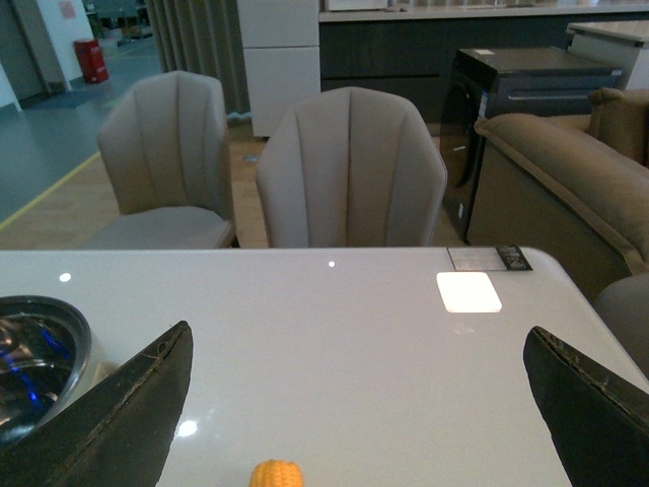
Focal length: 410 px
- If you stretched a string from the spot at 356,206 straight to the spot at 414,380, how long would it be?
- From the spot at 356,206 to the spot at 414,380 it is 62.9 centimeters.
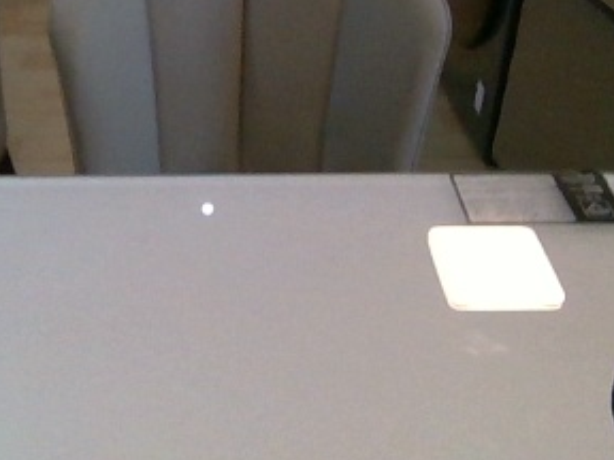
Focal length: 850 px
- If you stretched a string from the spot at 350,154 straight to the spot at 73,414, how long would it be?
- From the spot at 350,154 to the spot at 73,414 it is 62.1 centimeters.
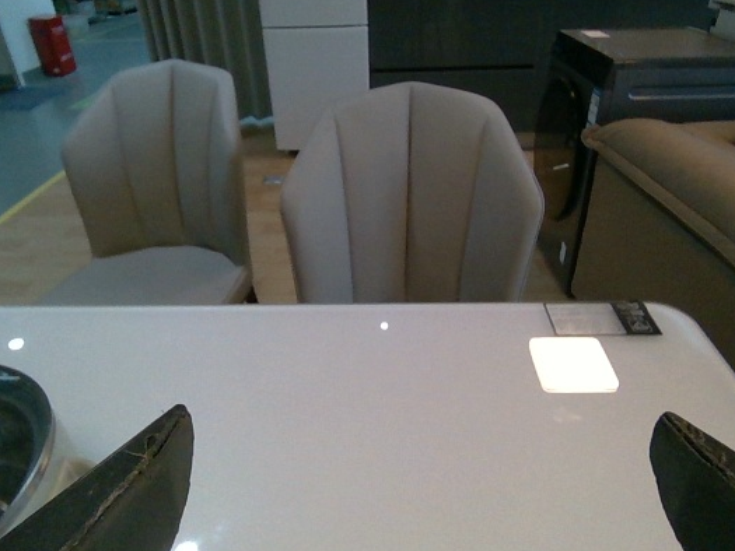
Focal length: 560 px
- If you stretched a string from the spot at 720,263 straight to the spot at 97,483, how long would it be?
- From the spot at 720,263 to the spot at 97,483 it is 134.5 centimeters.
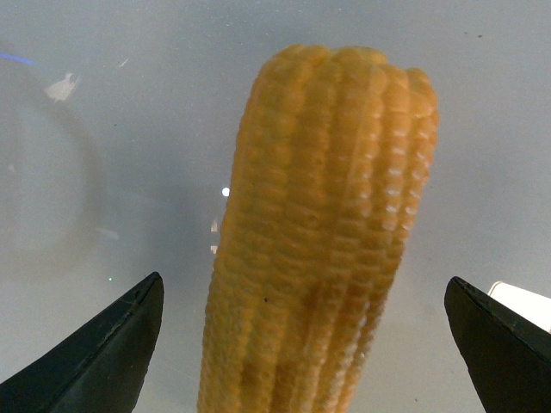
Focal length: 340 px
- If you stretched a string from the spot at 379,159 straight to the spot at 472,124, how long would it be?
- From the spot at 379,159 to the spot at 472,124 it is 7.6 centimeters.
